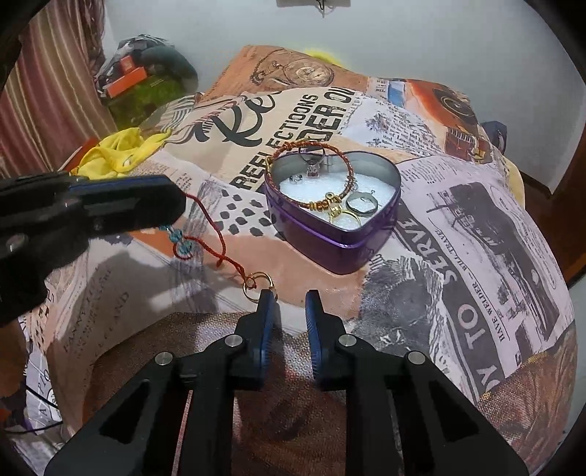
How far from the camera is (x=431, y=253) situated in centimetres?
13.2

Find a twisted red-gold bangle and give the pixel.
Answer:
[311,154]

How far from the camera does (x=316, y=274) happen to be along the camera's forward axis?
0.14 metres

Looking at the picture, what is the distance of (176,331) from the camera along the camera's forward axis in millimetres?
111

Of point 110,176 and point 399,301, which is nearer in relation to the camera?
point 399,301

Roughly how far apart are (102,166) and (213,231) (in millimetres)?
512

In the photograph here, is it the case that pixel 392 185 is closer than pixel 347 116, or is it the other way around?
pixel 392 185

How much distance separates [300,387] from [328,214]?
0.332 feet

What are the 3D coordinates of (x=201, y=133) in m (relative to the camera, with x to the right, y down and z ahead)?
(-0.105, -0.136, 0.245)

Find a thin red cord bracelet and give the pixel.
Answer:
[222, 256]

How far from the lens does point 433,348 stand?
0.308 ft

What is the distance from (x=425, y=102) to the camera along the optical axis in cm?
42.3

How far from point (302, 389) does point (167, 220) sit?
3.90 inches

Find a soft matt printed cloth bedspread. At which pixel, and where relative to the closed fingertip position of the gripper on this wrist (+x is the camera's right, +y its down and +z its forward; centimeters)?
(476, 238), offset (15.1, -3.9, 0.3)

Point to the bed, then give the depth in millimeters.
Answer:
[476,256], 122 millimeters

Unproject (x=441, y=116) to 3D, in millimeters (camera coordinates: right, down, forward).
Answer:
(385, -311, 396)

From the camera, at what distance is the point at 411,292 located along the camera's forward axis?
0.12 meters

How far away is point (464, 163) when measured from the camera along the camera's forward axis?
0.21 m

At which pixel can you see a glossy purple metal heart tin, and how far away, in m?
(332, 227), 0.114 m

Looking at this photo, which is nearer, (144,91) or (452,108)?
(452,108)

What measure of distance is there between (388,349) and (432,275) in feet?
0.18

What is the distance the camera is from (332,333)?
3.28 inches
